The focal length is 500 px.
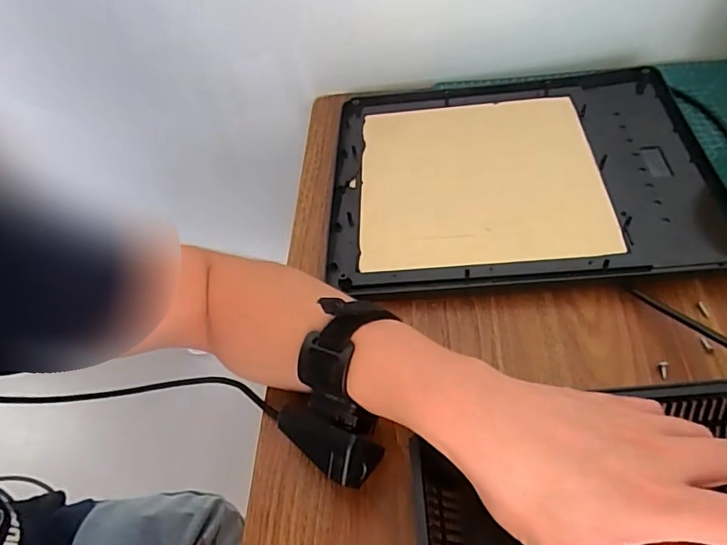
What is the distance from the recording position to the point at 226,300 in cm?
34.7

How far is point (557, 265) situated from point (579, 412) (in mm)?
184

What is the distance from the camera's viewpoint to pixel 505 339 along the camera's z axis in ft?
1.272

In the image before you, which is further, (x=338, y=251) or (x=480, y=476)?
(x=338, y=251)

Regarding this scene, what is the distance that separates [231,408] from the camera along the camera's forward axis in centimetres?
105.5

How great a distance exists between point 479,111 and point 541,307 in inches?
10.34

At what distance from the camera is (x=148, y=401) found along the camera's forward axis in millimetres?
1016

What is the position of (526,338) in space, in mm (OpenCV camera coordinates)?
(126, 51, 385)

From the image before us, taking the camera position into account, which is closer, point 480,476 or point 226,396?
point 480,476

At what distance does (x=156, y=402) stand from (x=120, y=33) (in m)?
0.705

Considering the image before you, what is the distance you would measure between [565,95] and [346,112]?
0.247 m

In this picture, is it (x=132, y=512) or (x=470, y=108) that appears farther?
(x=470, y=108)

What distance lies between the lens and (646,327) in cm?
37.7

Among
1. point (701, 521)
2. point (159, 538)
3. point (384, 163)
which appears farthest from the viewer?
point (384, 163)

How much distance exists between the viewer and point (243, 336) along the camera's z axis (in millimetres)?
346

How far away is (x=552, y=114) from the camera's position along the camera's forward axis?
0.526 meters

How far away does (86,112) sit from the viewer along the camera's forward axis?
668 millimetres

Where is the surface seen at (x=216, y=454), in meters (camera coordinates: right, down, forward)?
(-0.295, 0.367, 1.033)

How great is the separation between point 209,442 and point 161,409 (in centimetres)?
11.6

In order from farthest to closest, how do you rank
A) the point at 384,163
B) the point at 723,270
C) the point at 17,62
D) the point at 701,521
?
the point at 17,62, the point at 384,163, the point at 723,270, the point at 701,521

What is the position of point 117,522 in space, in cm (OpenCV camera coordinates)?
(-20.5, 20.8, 43.1)

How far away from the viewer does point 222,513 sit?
462 mm

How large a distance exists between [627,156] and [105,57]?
587mm
